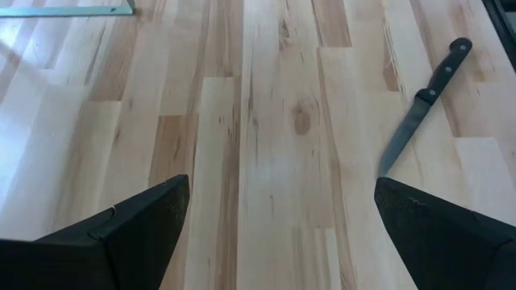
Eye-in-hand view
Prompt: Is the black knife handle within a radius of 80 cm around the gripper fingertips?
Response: yes

